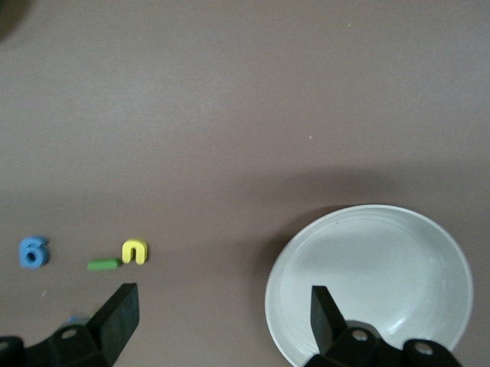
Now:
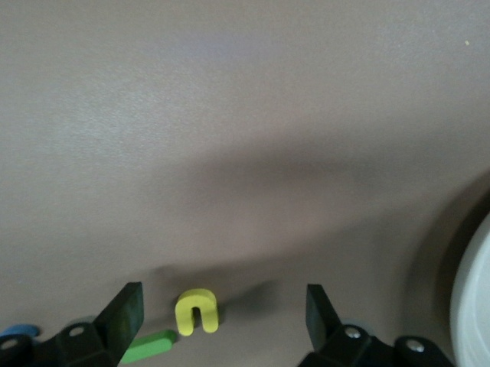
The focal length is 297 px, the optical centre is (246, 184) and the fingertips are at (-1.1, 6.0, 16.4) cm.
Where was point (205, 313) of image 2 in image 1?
[138, 252]
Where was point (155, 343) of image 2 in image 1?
[108, 263]
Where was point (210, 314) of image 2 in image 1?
[141, 254]
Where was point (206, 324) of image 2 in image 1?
[138, 259]
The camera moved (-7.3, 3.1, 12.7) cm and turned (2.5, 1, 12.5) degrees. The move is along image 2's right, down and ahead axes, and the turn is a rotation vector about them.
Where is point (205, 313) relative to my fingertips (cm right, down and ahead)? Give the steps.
Same point in image 1: (138, 252)
Lens distortion: small
Corrected for the turn = (138, 252) rotated by (-2.5, -1, -12.5) degrees = (150, 289)
Parallax in x = 150 - 205 = -55 px
Pixels from centre = 150 - 246 = -96 px
Depth = (focal length * move right - pixels from centre * move ahead) / parallax = (297 * (-7.3) - (-96) * 12.7) / (-55) = (-2168.1 - (-1219.2)) / (-55) = -948.9 / (-55) = 17.3 cm
Right of the camera = (x - centre x) * depth / focal length = (205 - 246) * 17.3 / 297 = -2.4 cm
Down from the camera = (y - centre y) * depth / focal length = (313 - 184) * 17.3 / 297 = 7.5 cm
Offset = (right, down, depth) - fingertips = (-2.4, 7.5, 17.3) - (-1.1, 6.0, 16.4) = (-1.3, 1.5, 0.9) cm
Is that point where the fingertips would close? maybe
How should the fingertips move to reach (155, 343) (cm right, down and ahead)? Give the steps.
Same point in image 1: (108, 263)
Lens distortion: small
Corrected for the turn = (108, 263) rotated by (-2.5, -1, -12.5) degrees = (122, 307)
Parallax in y = 307 - 343 = -36 px
Pixels from centre = 307 - 184 = 123 px
Depth = (focal length * move down - pixels from centre * move ahead) / parallax = (297 * 3.1 - 123 * 12.7) / (-36) = (920.7 - 1562.1) / (-36) = -641.4 / (-36) = 17.8 cm
Right of the camera = (x - centre x) * depth / focal length = (155 - 246) * 17.8 / 297 = -5.5 cm
Down from the camera = (y - centre y) * depth / focal length = (343 - 184) * 17.8 / 297 = 9.5 cm
Offset = (right, down, depth) - fingertips = (-5.5, 9.5, 17.8) - (-1.1, 6.0, 16.4) = (-4.4, 3.5, 1.4) cm
Is that point where the fingertips would close? no
